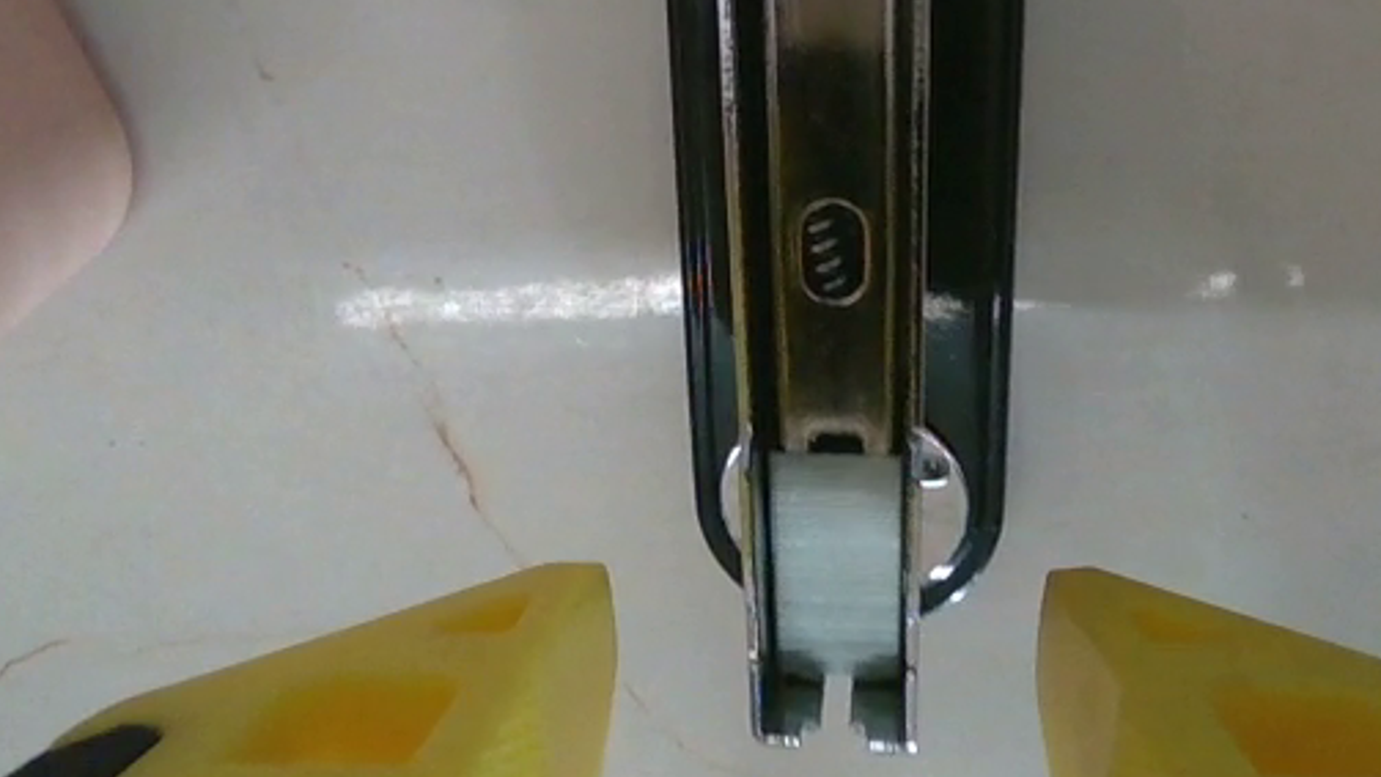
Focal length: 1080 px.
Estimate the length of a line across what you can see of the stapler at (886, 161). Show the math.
Physical size: about 3.5 cm
Opposite edges: (679, 161), (1014, 161)
Size in pixels = 1014 - 679 = 335 px
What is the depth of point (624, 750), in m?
0.156
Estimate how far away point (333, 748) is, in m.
0.071
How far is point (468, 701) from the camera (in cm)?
6.7
